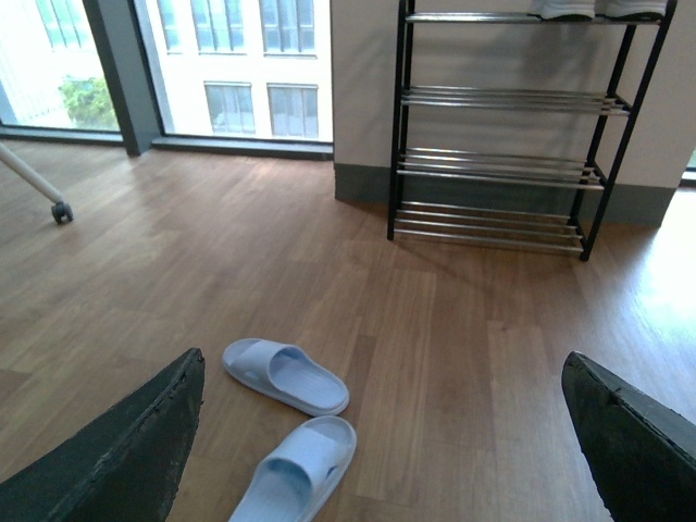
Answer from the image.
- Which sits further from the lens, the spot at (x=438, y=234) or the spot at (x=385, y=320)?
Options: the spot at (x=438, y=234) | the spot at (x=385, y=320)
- the spot at (x=438, y=234)
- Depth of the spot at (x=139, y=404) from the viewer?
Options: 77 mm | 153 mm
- 77 mm
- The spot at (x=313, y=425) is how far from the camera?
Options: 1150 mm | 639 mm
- 639 mm
